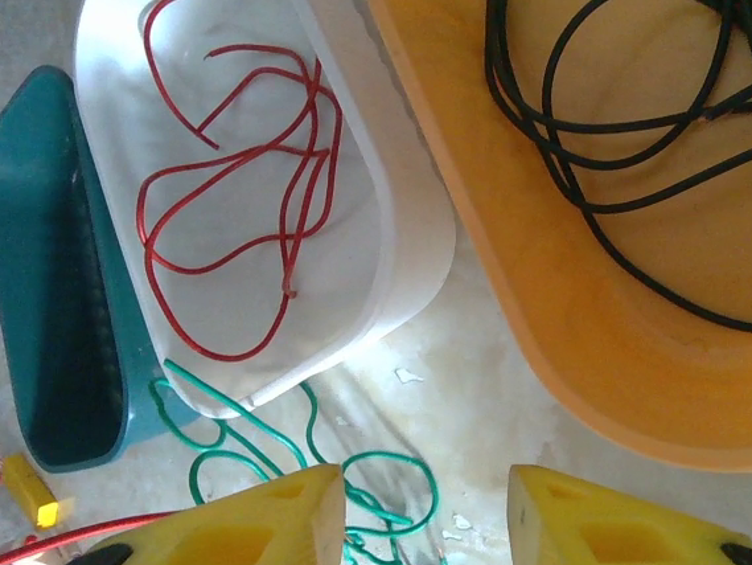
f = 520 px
Tell me whether the jaws would still fall short of the white tray at (410, 236) once pushed 4.1 cm along their axis. Format: JSON
Answer:
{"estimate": true}
wrist view, fingers at the white tray at (410, 236), up or down? Format: JSON
Answer:
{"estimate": "up"}
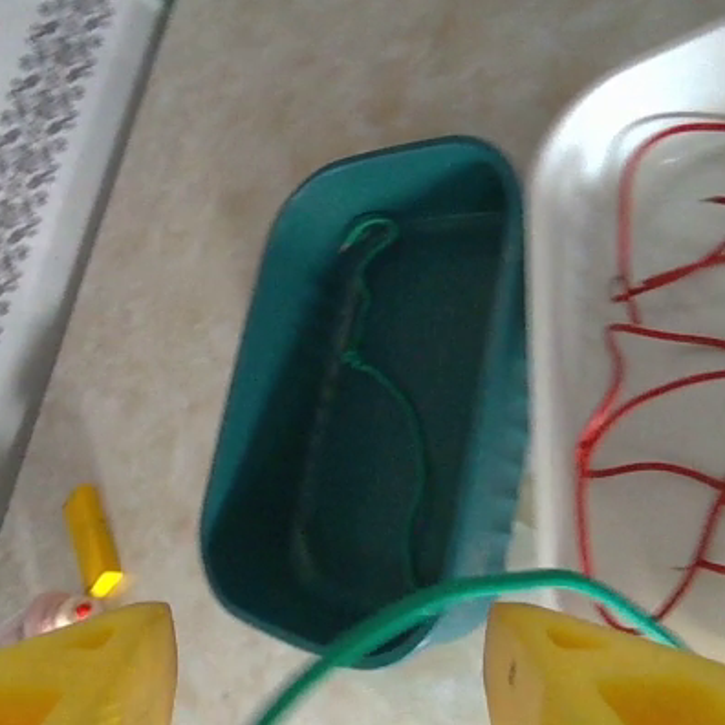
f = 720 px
Tell me whether the jaws would still fall short of the teal bin at (255, 451) once pushed 10 cm along their axis. Format: JSON
Answer:
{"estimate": true}
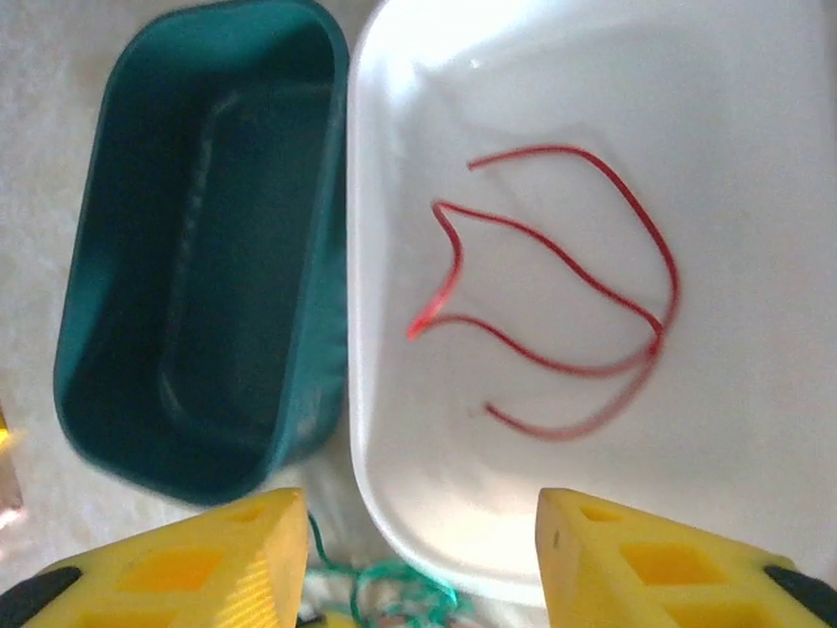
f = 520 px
Tell me whether the jaws would still fall short of the white plastic tub at (759, 196) once pushed 9 cm along their axis. Format: JSON
Answer:
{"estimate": true}
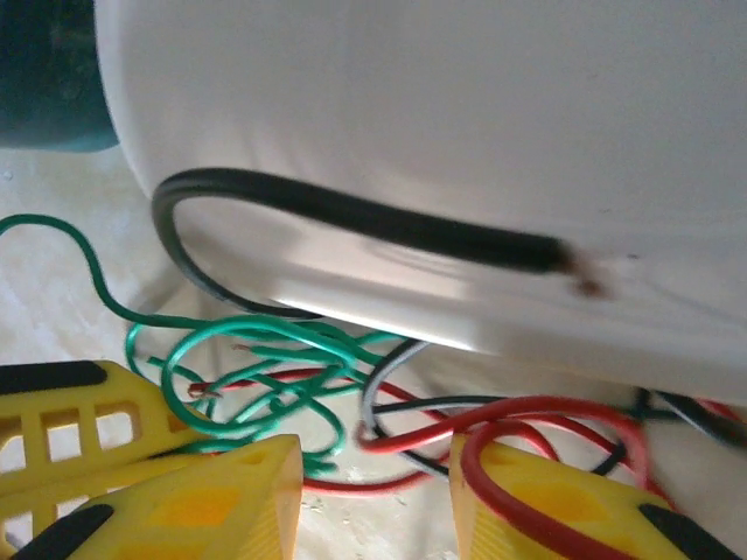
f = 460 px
Tell me whether the jaws would still fall short of the white bin at (467, 117) once pushed 4 cm along their axis. Format: JSON
Answer:
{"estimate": true}
